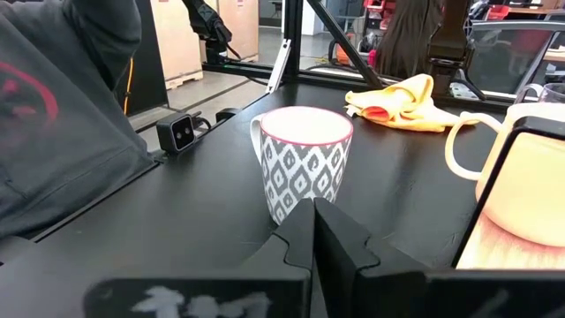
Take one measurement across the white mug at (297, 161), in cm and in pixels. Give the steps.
Physical size ≈ 7.9 cm
Opposite edges: (262, 170), (348, 149)
Apparent size = √((348 − 262)² + (170 − 149)²) = 89 px
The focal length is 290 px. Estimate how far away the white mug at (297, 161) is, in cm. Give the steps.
Depth = focal length × physical size / apparent size = 290 × 7.9 / 89 = 25.7 cm
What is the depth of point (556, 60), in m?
1.764
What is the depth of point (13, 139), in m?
0.493
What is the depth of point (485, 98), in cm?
62.6
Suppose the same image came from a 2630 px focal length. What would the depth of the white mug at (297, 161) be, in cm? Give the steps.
Depth = focal length × physical size / apparent size = 2630 × 7.9 / 89 = 233.4 cm
